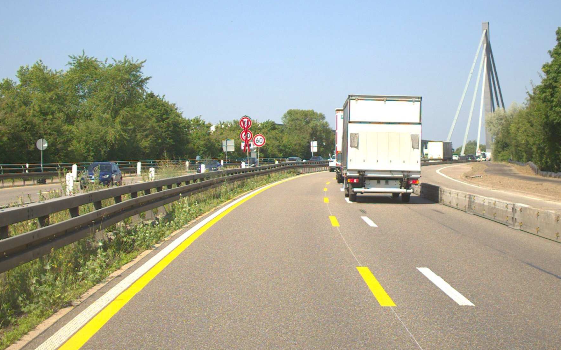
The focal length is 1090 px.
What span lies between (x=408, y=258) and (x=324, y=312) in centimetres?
566

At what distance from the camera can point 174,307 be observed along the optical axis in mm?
10654

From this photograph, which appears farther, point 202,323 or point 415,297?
point 415,297

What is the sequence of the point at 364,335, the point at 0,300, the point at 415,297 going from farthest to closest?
the point at 415,297
the point at 0,300
the point at 364,335

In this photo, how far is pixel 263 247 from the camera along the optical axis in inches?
692

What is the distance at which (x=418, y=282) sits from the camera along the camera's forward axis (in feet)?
43.0

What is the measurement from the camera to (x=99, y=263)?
12.4 metres

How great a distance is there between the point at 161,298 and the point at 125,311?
95cm

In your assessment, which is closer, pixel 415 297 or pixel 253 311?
pixel 253 311

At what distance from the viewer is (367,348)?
8530mm

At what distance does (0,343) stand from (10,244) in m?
1.97

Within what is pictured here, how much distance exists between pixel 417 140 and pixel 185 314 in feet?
77.6

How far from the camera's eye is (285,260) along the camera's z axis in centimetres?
1553

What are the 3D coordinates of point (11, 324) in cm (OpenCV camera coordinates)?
(-228, 126, 926)

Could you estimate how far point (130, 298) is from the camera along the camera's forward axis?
11.3 metres

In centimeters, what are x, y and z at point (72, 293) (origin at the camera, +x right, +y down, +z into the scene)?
(-202, 114, 1057)

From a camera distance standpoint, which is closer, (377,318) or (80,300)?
(377,318)

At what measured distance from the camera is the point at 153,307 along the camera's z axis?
10.7 metres

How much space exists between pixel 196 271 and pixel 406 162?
1988 cm

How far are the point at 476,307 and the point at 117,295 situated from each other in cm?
374

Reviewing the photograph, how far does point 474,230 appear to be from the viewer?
21.9 meters

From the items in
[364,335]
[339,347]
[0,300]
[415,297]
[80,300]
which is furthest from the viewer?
[415,297]

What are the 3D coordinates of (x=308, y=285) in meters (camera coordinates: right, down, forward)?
(0.32, 1.26, 12.50)
